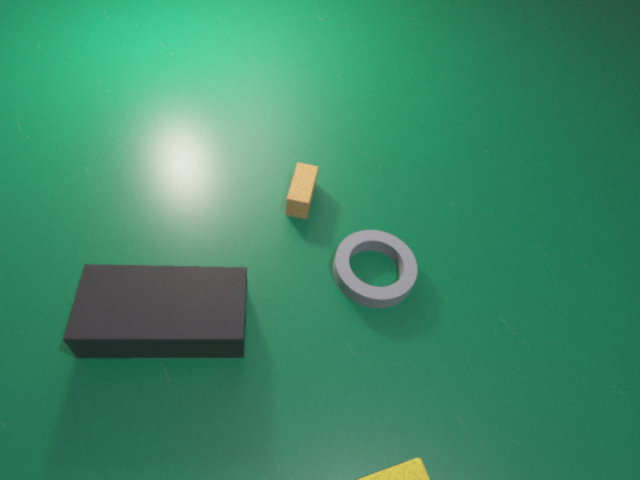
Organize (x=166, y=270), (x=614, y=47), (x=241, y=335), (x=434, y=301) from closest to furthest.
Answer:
1. (x=241, y=335)
2. (x=166, y=270)
3. (x=434, y=301)
4. (x=614, y=47)

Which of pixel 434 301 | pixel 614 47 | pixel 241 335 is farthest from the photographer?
pixel 614 47

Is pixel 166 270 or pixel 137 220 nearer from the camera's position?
pixel 166 270

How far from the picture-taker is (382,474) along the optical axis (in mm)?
478

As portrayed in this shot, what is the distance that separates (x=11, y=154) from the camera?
2.368 feet

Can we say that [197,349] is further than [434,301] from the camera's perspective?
No

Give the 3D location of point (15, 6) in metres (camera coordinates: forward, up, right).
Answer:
(0.952, 0.465, -0.607)

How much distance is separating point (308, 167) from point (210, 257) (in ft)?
0.661

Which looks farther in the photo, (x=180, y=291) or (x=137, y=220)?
(x=137, y=220)

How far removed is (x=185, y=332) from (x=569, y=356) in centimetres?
48.8

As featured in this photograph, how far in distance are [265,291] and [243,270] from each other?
0.195 feet

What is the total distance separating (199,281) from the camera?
569mm

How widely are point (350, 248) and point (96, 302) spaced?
0.323 metres

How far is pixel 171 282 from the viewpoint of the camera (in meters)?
0.564

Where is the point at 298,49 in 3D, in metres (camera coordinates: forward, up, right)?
(0.976, 0.389, -0.044)

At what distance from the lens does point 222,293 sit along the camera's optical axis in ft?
1.846

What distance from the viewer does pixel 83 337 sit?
1.680 ft

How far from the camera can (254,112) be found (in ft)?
2.767

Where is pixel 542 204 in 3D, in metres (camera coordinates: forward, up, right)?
(0.788, 0.059, 0.367)

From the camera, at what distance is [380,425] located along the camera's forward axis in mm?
544

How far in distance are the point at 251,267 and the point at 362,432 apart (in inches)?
10.02

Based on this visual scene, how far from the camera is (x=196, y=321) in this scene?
538mm

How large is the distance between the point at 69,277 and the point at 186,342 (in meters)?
0.201
